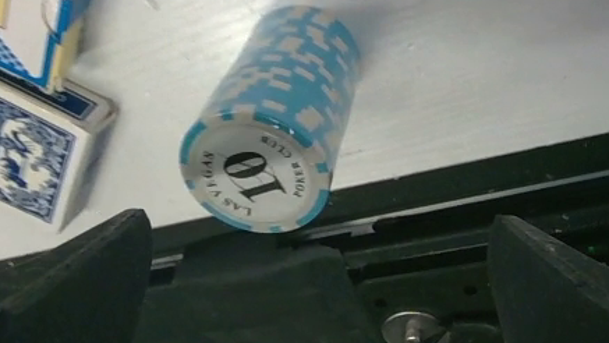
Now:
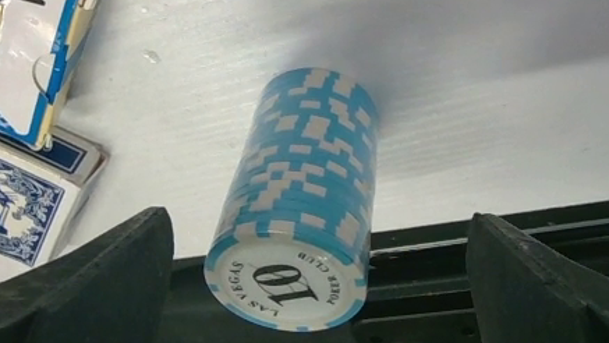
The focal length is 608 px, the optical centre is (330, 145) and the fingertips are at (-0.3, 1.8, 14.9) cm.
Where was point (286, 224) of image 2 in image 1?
[248, 106]
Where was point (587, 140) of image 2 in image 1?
[567, 68]
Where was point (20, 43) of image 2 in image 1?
out of view
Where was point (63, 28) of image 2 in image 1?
out of view
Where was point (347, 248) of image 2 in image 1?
[307, 132]
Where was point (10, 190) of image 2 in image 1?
[28, 139]
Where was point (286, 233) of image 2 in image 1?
[247, 113]
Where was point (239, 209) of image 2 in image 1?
[212, 103]
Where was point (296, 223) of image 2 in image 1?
[257, 106]
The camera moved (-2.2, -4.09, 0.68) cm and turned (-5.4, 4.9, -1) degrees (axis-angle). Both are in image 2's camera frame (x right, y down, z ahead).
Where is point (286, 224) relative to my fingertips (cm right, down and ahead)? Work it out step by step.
In image 1: (248, 106)
Lens distortion: small
With the camera's turn undone = (248, 106) rotated by (5.4, -4.9, 1) degrees = (194, 45)
Parallax in y = 45 - 224 = -179 px
Pixels from centre = 45 - 145 = -100 px
Depth = (focal length * move down - pixels from centre * move ahead) / parallax = (608 * (-4.09) - (-100) * 0.68) / (-179) = (-2486.72 - (-68)) / (-179) = -2418.72 / (-179) = 13.5 cm
Right of the camera = (x - centre x) * depth / focal length = (286 - 330) * 13.5 / 608 = -1.0 cm
Down from the camera = (y - centre y) * depth / focal length = (224 - 145) * 13.5 / 608 = 1.8 cm
From the fingertips = (right, down, depth) - fingertips = (-1.0, 1.8, 13.5) - (-0.3, 1.8, 14.9) = (-0.7, 0.0, -1.4) cm
Between the fingers? maybe
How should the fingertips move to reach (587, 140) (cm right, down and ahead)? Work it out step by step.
In image 1: (567, 68)
Lens distortion: small
With the camera's turn undone = (567, 68) rotated by (5.4, -4.9, 1) degrees = (514, 16)
Parallax in y = 16 - 140 = -124 px
Pixels from centre = 16 - 145 = -129 px
Depth = (focal length * move down - pixels from centre * move ahead) / parallax = (608 * (-4.09) - (-129) * 0.68) / (-124) = (-2486.72 - (-87.72)) / (-124) = -2399 / (-124) = 19.3 cm
Right of the camera = (x - centre x) * depth / focal length = (587 - 330) * 19.3 / 608 = 8.2 cm
Down from the camera = (y - centre y) * depth / focal length = (140 - 145) * 19.3 / 608 = -0.2 cm
From the fingertips = (right, down, depth) - fingertips = (8.2, -0.2, 19.3) - (-0.3, 1.8, 14.9) = (8.5, -2.0, 4.4) cm
Between the fingers? no
